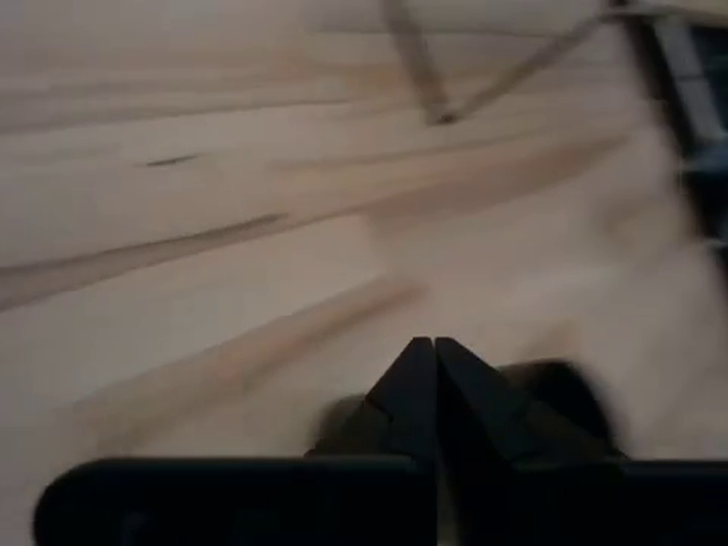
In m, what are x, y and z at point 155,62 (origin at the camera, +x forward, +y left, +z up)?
(0.253, 0.105, 0.106)

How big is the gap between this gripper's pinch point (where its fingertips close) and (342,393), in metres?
0.170

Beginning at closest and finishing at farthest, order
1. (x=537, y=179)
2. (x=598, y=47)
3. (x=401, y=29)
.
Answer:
1. (x=401, y=29)
2. (x=537, y=179)
3. (x=598, y=47)

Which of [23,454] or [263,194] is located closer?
[23,454]

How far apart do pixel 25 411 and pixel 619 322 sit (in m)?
0.462

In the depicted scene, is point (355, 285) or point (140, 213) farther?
point (355, 285)

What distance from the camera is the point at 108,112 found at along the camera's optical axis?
234 millimetres

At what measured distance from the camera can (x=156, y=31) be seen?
0.257m

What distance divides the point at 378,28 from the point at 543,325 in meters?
0.261

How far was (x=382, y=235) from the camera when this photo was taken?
0.314m

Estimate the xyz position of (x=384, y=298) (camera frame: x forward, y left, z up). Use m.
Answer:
(0.303, -0.013, -0.015)

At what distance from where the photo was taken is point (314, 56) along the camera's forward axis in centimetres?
31.6

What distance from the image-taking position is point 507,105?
433 millimetres

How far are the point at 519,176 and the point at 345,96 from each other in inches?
7.01

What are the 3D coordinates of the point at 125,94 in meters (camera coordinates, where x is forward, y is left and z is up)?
(0.241, 0.114, 0.085)

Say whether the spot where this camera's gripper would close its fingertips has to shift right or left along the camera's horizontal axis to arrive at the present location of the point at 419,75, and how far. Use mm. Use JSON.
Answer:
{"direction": "right", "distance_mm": 26}

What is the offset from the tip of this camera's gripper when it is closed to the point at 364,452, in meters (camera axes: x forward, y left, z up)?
(-0.050, 0.016, -0.001)

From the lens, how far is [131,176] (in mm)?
234

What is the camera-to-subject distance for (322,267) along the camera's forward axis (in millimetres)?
282

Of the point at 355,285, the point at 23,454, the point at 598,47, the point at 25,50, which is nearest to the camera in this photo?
the point at 23,454

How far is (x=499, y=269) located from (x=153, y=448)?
26.5 cm

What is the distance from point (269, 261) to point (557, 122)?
354mm

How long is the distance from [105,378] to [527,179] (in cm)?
35.5

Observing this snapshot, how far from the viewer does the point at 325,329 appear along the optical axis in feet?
0.899

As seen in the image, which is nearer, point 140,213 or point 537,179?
point 140,213

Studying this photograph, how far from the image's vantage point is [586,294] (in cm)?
43.8

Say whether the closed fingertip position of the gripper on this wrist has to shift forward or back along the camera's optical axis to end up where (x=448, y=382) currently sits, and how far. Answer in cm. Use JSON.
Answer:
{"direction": "back", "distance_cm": 2.7}
